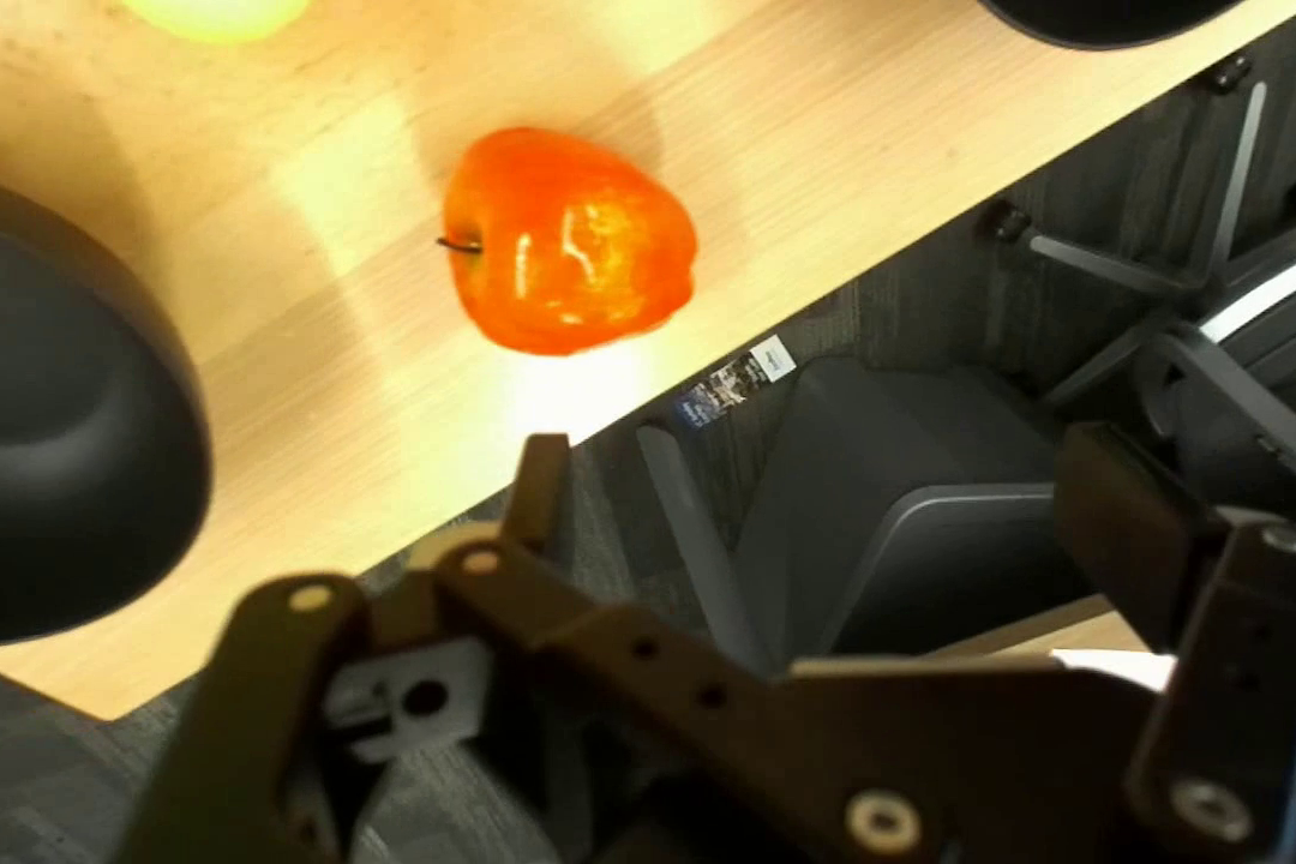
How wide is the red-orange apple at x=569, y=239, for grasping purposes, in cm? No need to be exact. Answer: About 8 cm.
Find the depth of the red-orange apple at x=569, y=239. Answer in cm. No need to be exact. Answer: About 26 cm.
